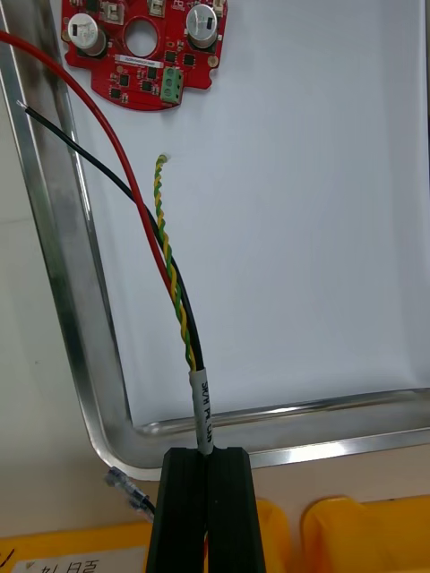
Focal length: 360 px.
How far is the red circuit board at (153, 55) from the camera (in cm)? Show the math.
Actual span ≈ 8.9 cm
Edges: (65, 55), (219, 55)
Apparent span = 219 - 65 = 154 px
Distance = focal length * actual span / apparent span = 360 * 8.9 / 154 = 20.8 cm
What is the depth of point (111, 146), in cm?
21.5
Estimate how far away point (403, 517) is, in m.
0.248
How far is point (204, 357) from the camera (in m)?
0.239
